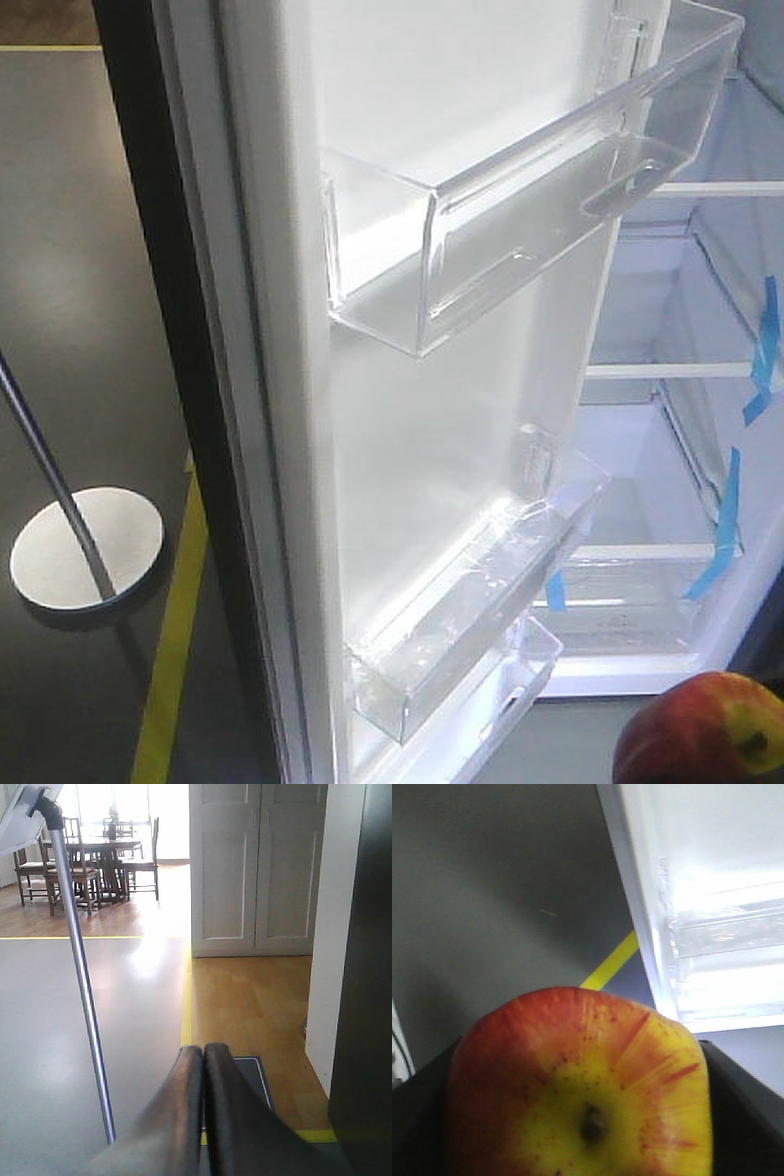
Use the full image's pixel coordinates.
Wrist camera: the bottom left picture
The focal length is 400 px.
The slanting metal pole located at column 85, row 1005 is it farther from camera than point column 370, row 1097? No.
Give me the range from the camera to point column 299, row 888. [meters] 2.567 meters.
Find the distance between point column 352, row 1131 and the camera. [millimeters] 1181 millimeters.
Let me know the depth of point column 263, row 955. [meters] 2.752 meters.
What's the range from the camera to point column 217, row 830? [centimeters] 241.1 centimeters.
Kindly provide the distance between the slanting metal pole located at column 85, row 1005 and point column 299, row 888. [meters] 2.006 meters.
